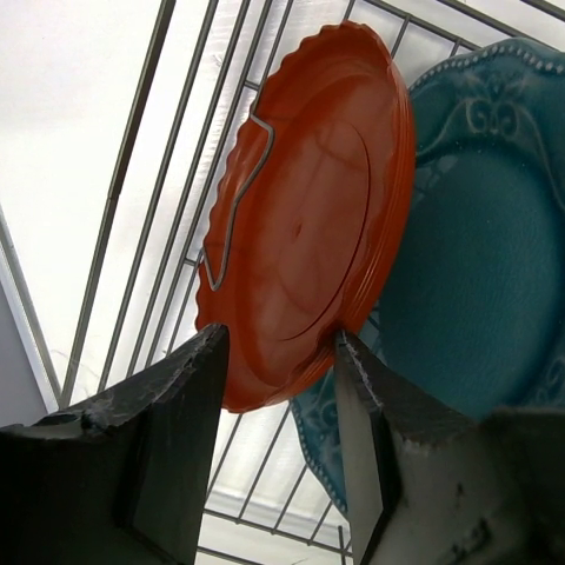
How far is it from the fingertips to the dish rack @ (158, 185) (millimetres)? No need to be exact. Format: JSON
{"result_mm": 179}
